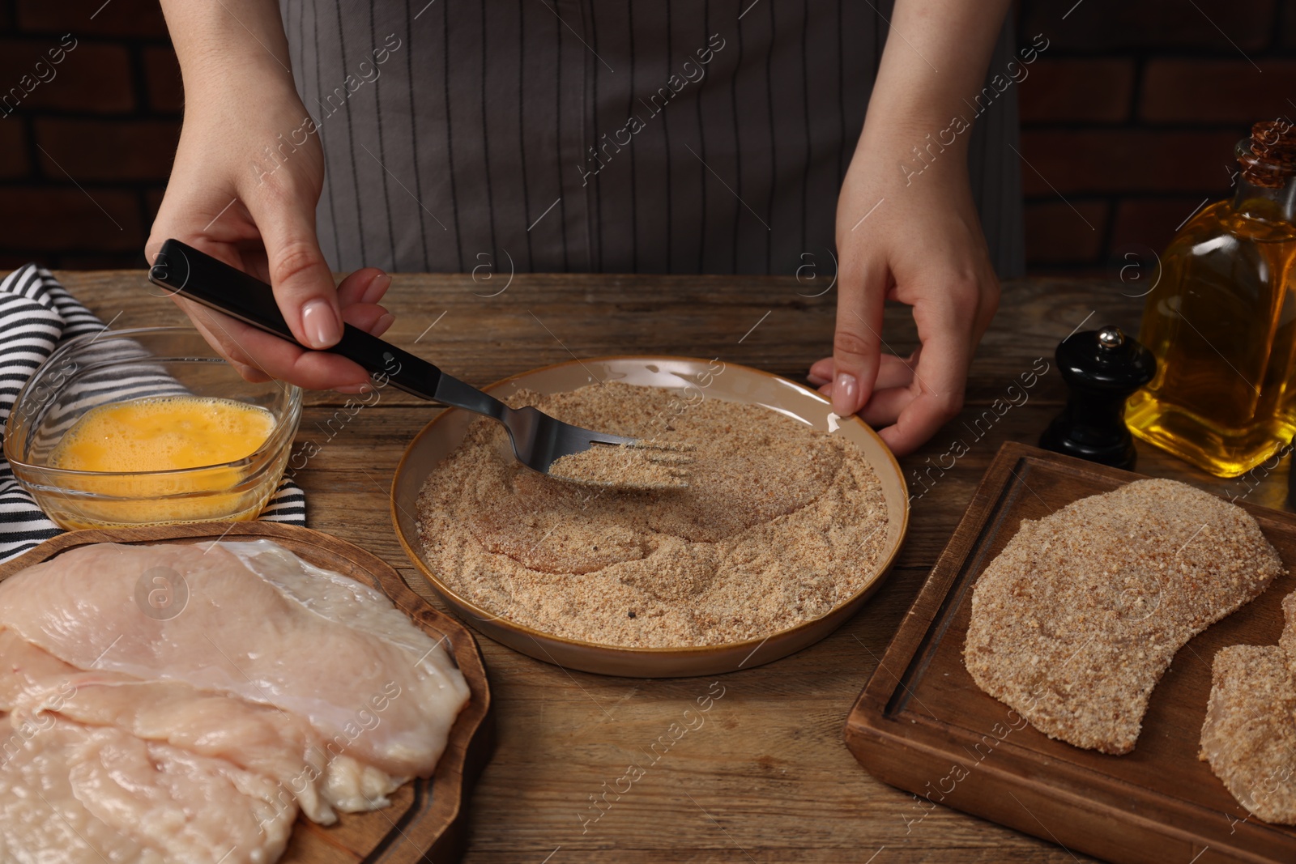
**Estimate the physical length of the metal fork at (379, 356) from the picture. Answer in centimetres.**
approx. 22.3 cm

**Let me know the depth of the metal fork at (379, 356). Answer in centimetres.**
approx. 58.1 cm

